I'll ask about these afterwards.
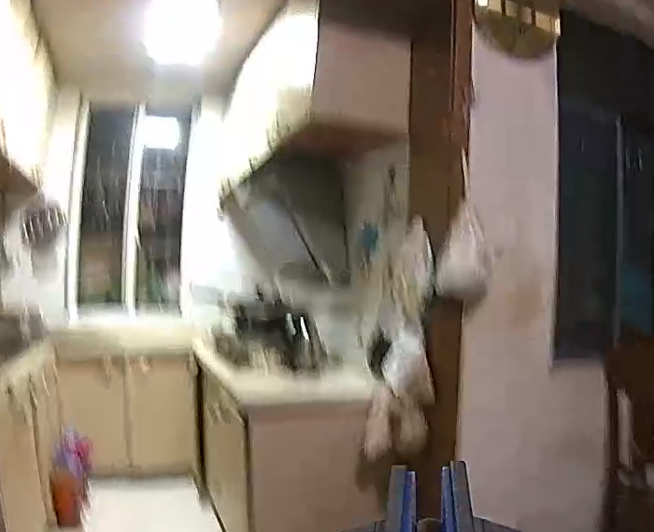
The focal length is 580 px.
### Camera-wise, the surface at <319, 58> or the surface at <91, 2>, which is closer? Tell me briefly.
Going with the surface at <319, 58>.

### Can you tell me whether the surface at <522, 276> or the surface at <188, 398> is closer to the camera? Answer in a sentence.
The surface at <522, 276> sits closer.

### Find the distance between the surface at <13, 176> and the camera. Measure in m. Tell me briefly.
2.66 m, roughly.

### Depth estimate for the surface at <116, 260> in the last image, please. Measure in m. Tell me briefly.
About 3.49 m from the camera.

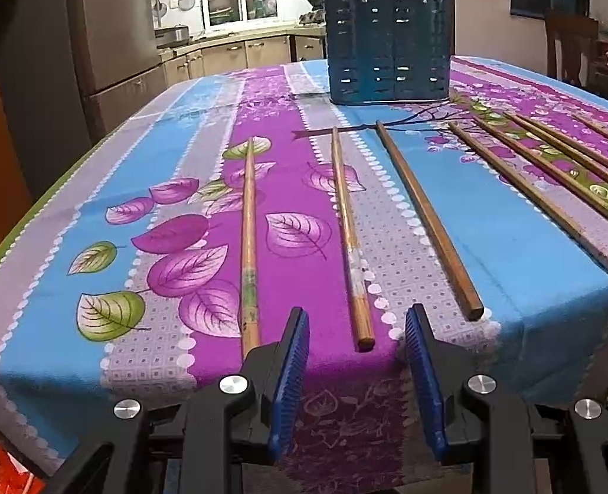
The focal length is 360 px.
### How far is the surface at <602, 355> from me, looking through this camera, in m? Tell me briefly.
0.14 m or so.

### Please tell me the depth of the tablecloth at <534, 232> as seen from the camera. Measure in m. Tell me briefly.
Close to 0.17 m.

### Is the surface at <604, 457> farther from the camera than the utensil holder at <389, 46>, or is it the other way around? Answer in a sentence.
It's the utensil holder at <389, 46>.

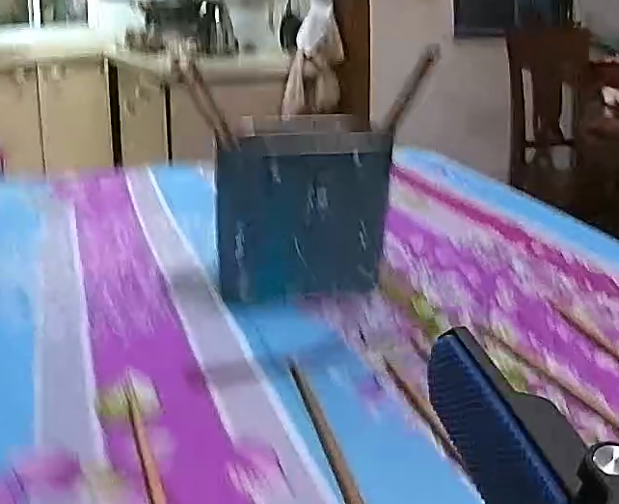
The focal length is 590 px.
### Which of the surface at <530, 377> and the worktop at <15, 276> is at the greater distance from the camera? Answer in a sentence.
The worktop at <15, 276> is farther.

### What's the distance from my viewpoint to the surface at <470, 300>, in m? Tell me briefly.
0.53 m, roughly.

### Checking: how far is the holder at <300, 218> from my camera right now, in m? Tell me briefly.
Looks like 0.48 m.

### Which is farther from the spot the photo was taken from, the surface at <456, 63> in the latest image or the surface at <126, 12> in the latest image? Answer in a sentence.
The surface at <126, 12> in the latest image is the more distant one.

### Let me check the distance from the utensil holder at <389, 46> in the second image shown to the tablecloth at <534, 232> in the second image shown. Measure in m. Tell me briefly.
Somewhere around 0.28 m.

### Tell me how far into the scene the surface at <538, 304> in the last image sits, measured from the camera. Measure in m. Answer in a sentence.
It's 0.52 m away.

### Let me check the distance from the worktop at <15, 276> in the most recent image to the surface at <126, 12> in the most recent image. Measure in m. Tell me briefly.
About 3.26 m, straight-line.

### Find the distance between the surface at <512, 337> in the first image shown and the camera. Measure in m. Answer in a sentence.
It's about 1.71 m away.

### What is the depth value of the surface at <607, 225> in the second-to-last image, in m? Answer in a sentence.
The surface at <607, 225> in the second-to-last image sits about 0.16 m away.

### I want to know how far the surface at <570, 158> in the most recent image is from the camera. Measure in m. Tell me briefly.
2.21 m, roughly.

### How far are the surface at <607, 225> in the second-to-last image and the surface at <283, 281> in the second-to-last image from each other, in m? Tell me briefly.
Roughly 0.19 m in a straight line.

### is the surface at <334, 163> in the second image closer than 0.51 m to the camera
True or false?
true

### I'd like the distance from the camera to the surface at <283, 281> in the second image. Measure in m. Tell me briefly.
Roughly 0.16 m from the viewpoint.

